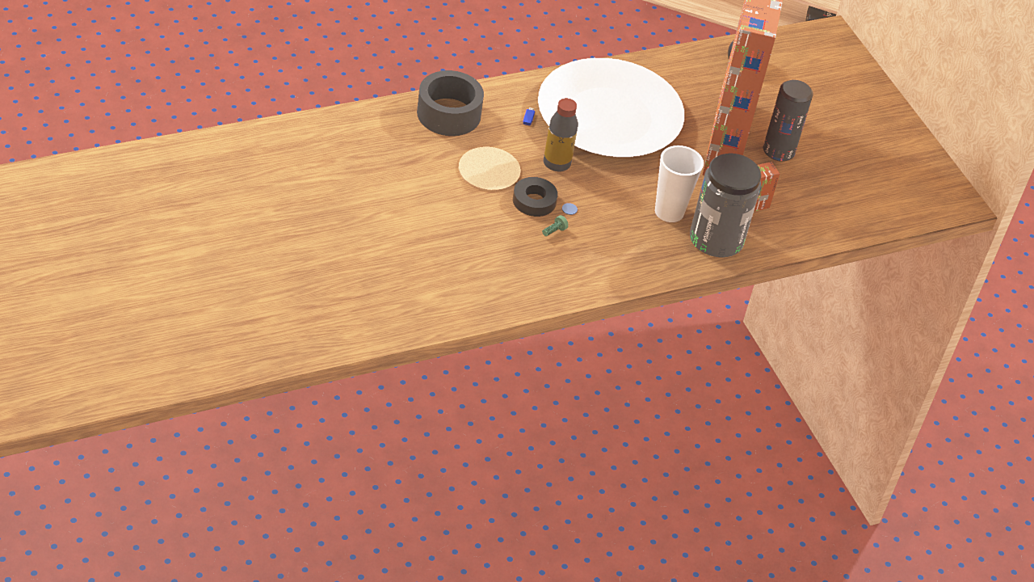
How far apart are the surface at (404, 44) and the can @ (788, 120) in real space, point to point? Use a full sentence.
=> The actual distance between the surface at (404, 44) and the can @ (788, 120) is close to 1.62 m.
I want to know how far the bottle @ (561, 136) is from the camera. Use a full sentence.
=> The bottle @ (561, 136) has a depth from the camera of 2.89 m.
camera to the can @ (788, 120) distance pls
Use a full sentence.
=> The can @ (788, 120) appears at a camera distance of 2.95 m.
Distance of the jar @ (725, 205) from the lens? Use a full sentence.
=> The picture puts the jar @ (725, 205) at a depth of 2.77 m.
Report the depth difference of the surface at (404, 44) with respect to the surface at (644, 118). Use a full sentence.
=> The depth gap between the surface at (644, 118) and the farther surface at (404, 44) is 1.34 m.
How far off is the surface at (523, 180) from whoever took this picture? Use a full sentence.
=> Measured from the camera, the surface at (523, 180) is 2.89 m away.
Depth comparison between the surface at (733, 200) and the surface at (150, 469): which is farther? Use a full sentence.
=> Between the surface at (733, 200) and the surface at (150, 469), the one lying at greater depth is the surface at (150, 469).
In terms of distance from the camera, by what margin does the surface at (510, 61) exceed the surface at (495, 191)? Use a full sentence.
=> Behind the surface at (495, 191), at a greater camera distance, sits the surface at (510, 61), by 1.50 m.
